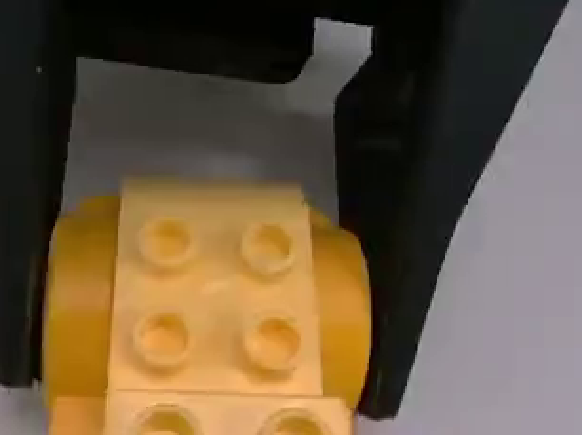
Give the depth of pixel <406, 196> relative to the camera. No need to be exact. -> Close to 0.12m.
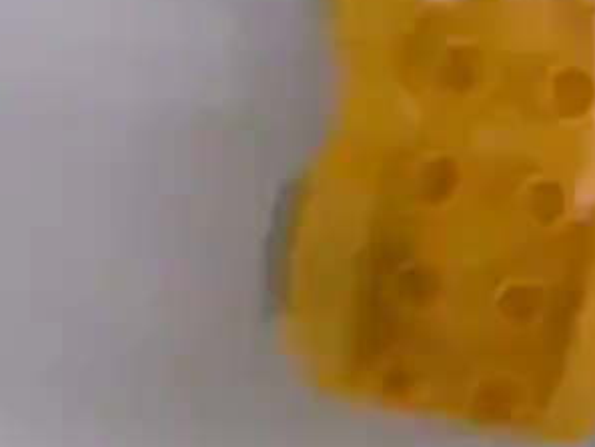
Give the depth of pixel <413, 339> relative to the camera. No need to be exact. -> Close to 0.13m.
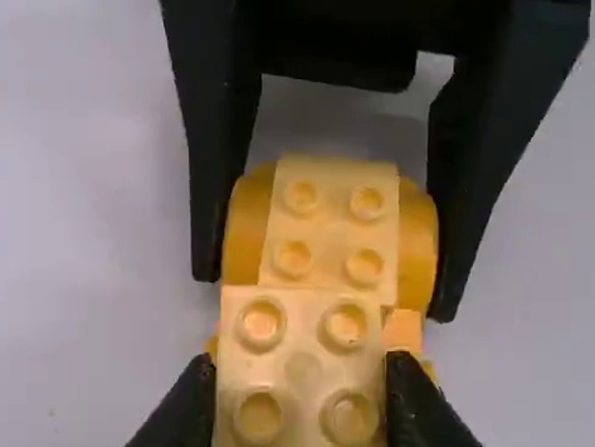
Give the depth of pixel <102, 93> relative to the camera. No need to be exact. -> Close to 0.18m.
